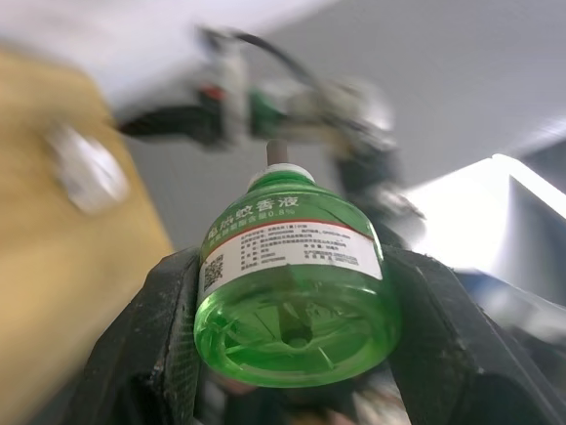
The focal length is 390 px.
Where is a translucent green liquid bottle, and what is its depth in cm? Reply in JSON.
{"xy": [298, 312], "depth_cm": 7.2}
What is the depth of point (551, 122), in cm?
80.4
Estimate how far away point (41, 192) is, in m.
0.37
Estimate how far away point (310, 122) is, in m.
0.34
